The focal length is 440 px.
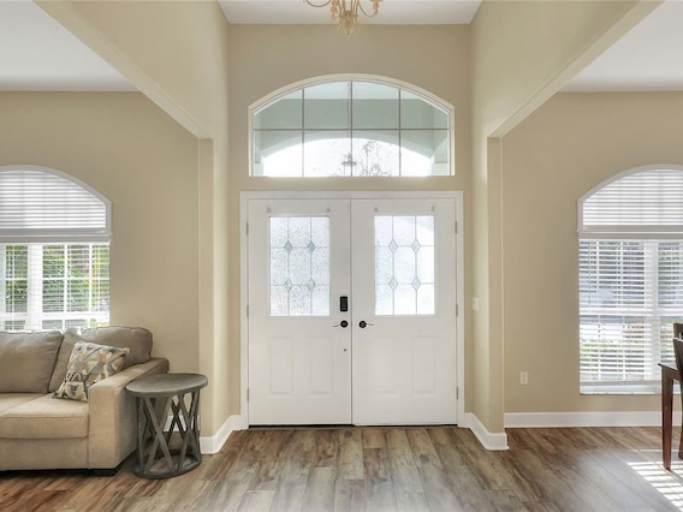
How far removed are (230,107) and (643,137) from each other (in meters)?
3.95

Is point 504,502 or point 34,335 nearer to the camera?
point 504,502

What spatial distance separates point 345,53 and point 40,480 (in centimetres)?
422

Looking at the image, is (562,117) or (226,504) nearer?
(226,504)

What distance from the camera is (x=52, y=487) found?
3032mm

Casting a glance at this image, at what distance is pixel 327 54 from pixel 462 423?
3.66 meters

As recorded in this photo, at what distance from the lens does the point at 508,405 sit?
4.11 meters

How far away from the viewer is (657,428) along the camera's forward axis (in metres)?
4.01

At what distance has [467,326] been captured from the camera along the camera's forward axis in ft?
13.4

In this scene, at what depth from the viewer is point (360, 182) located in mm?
4127

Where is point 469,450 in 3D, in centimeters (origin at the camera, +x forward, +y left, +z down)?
(354, -104, 157)

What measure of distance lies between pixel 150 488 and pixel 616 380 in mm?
4119

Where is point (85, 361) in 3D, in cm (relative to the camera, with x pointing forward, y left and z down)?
(349, 201, 83)

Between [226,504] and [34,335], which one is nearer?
[226,504]

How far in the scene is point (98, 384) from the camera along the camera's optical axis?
3206 mm

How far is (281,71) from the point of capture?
4.13 m

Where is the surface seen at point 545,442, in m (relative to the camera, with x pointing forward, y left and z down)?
(3.69, -1.73, 1.59)

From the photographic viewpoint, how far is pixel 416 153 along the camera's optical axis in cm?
419

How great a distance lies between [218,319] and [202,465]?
3.69 ft

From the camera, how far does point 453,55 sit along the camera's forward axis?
4.13 m

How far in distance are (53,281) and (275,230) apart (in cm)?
220
